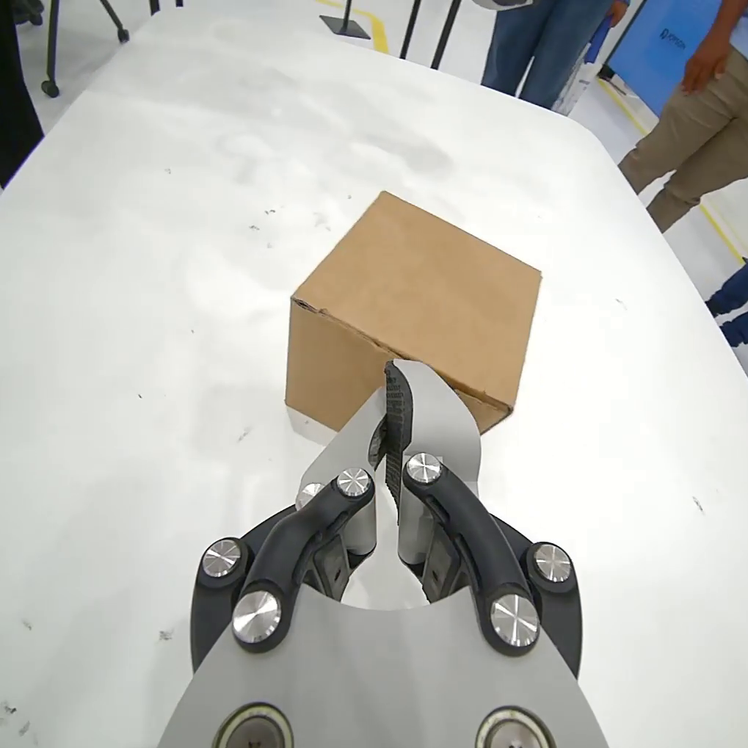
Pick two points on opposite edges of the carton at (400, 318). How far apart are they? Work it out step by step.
Physical size ≈ 9.4 cm
Endpoints: (291, 296), (527, 345)
Size in the image = √((527 - 291)² + (345 - 296)²) = 241 px
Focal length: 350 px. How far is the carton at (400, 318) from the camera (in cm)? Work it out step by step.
Distance from the camera = focal length × physical size / size in the image = 350 × 9.4 / 241 = 13.7 cm
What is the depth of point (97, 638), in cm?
12.1
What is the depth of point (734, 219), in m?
2.119
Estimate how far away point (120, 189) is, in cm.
22.2
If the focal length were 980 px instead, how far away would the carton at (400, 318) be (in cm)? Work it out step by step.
Distance from the camera = focal length × physical size / size in the image = 980 × 9.4 / 241 = 38.2 cm
